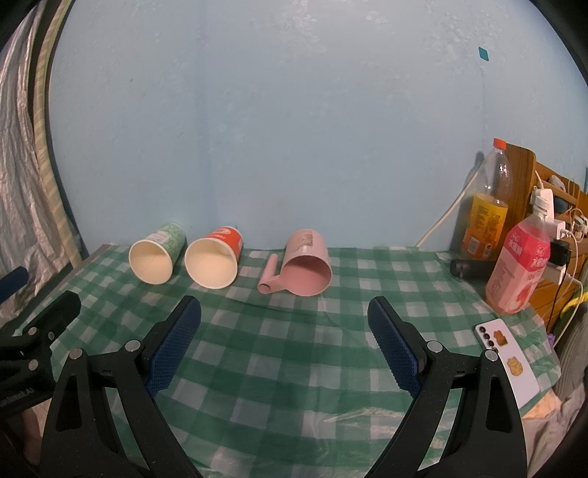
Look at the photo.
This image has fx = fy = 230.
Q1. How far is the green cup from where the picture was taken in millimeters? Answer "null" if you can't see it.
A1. Roughly 385 millimetres.

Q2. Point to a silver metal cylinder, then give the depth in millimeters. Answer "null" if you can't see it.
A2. null

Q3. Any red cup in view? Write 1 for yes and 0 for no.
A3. 1

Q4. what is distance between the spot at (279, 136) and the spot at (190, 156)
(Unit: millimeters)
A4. Roughly 172 millimetres.

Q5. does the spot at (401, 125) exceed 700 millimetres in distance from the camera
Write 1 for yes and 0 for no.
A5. 0

